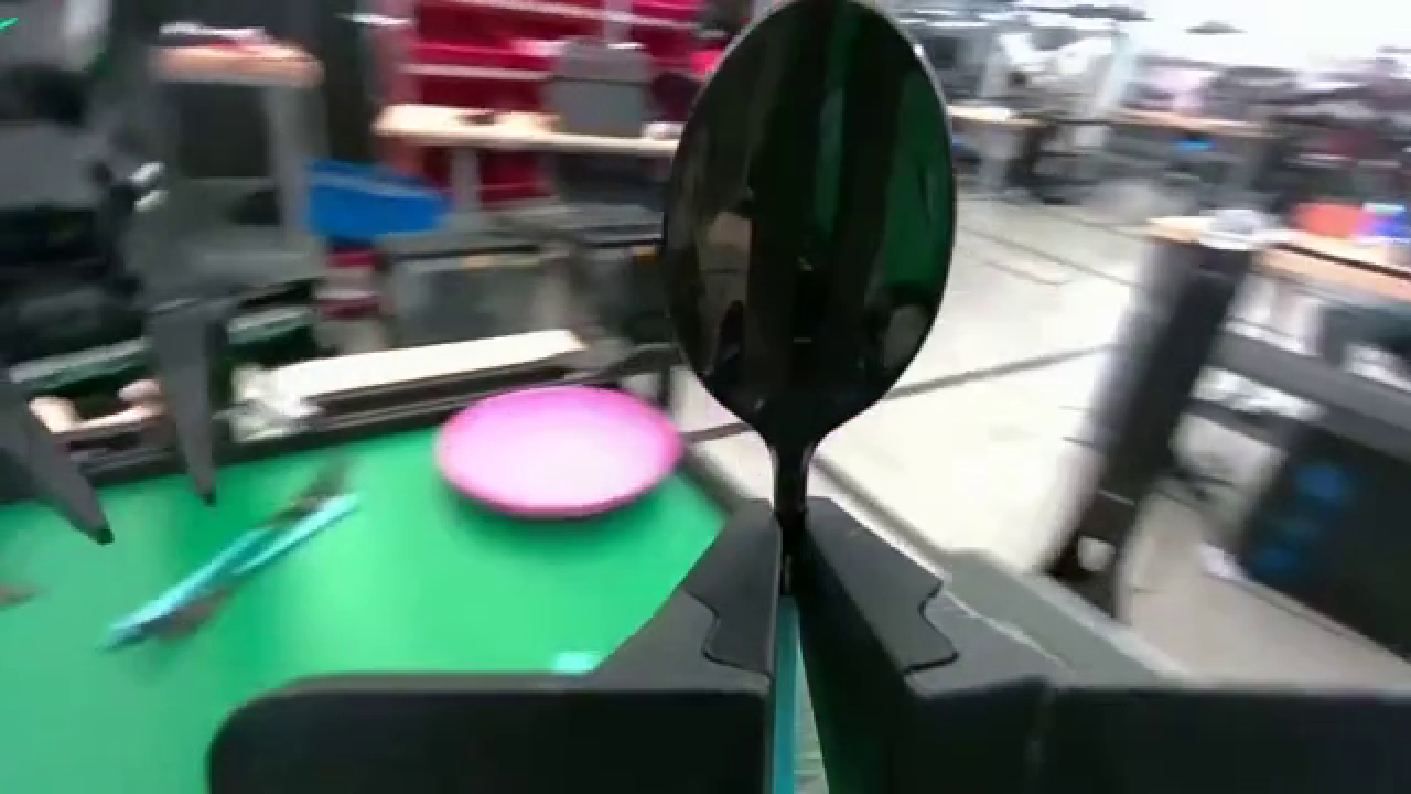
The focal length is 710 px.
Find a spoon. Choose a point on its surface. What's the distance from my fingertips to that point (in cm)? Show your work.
Where the fingertips would meet: at (778, 521), depth ≈ 10.9 cm
Spoon: at (810, 195), depth ≈ 9.1 cm
Ahead = object depth − fingertip depth = 9.1 − 10.9 = -1.8 cm
Right of the fingertips ≈ 0.2 cm
Down from the fingertips ≈ -4.5 cm
Distance = √(ahead² + right² + down²) = √((-1.8)² + 0.2² + (-4.5)²) = 4.9 cm
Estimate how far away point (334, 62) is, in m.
3.150
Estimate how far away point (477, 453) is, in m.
0.618
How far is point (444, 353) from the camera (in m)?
0.795
